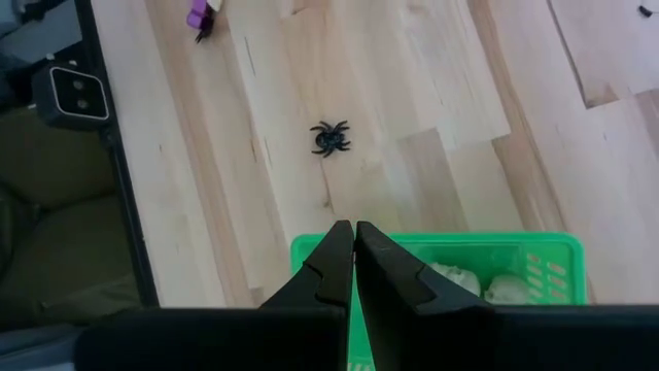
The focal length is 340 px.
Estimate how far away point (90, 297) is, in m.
0.494
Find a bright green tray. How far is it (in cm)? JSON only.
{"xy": [541, 257], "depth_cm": 18.4}
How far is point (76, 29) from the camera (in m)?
0.340
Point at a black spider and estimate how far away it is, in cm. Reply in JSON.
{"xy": [331, 138], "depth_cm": 25.4}
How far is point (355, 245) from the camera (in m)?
0.093
